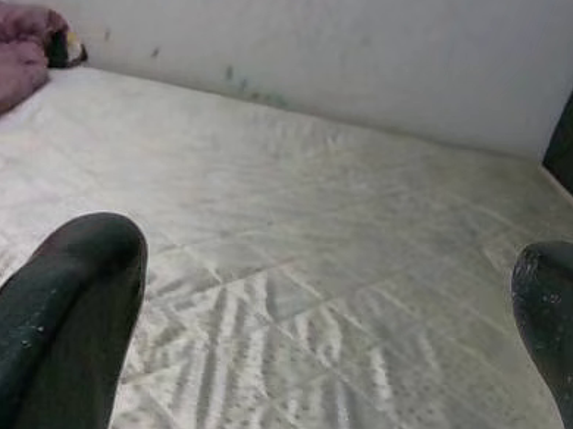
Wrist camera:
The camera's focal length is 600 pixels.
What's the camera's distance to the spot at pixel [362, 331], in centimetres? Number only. 77.7
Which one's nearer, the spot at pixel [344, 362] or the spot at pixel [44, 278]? spot at pixel [44, 278]
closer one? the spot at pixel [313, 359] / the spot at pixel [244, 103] spot at pixel [313, 359]
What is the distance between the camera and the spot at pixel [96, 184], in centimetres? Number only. 96.6
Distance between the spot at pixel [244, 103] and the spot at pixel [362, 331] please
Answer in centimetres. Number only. 85.2
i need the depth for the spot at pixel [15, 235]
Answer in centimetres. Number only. 80.1
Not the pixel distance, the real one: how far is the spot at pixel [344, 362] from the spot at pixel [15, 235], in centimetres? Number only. 46.4
